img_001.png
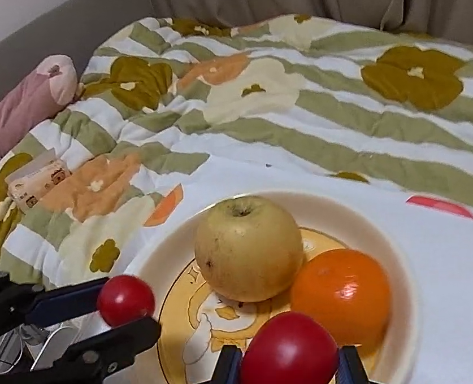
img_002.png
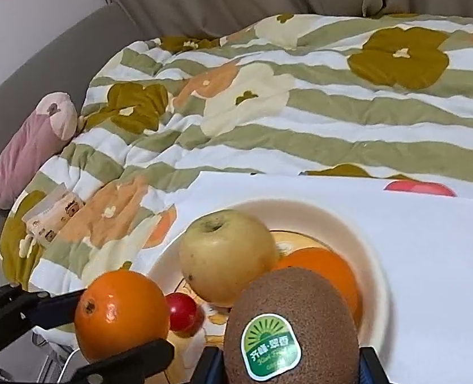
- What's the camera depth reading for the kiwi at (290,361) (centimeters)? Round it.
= 9
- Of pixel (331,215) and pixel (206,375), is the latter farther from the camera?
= nope
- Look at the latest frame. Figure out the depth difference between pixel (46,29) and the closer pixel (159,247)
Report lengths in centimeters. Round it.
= 82
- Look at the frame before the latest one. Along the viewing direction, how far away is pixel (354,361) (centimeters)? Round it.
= 9
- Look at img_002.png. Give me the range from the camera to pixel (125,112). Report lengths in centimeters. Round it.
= 104
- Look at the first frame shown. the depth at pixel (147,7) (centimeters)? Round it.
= 138
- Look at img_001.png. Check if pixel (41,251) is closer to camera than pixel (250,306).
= nope
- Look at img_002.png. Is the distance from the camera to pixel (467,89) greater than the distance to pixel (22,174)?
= nope
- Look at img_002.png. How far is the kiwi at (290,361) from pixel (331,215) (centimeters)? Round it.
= 17
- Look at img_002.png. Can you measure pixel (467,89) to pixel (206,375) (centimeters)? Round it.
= 73
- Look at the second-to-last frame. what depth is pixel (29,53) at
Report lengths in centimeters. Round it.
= 98
